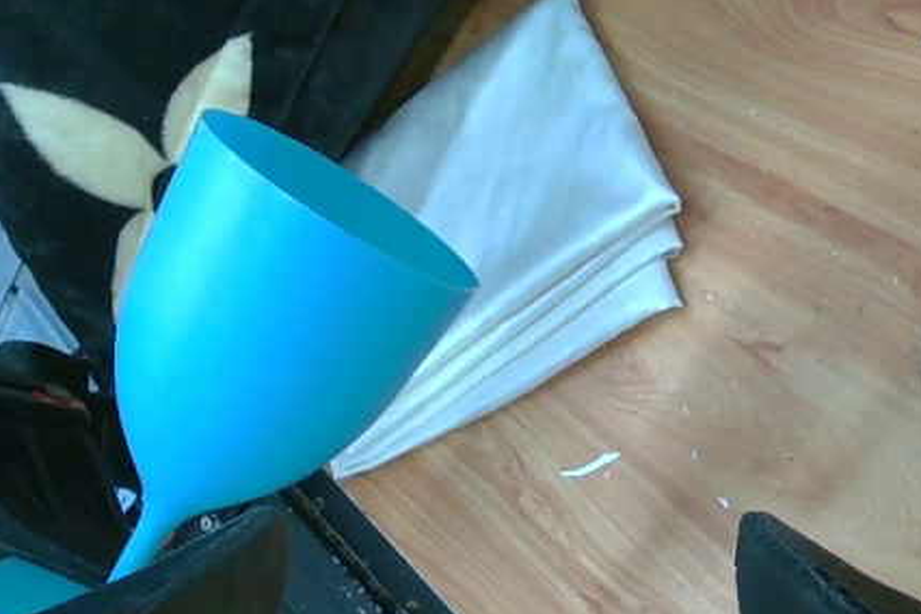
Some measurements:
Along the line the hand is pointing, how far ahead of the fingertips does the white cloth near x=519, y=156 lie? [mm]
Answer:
322 millimeters
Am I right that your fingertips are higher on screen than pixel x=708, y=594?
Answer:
yes
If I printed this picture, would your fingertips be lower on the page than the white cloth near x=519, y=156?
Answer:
yes
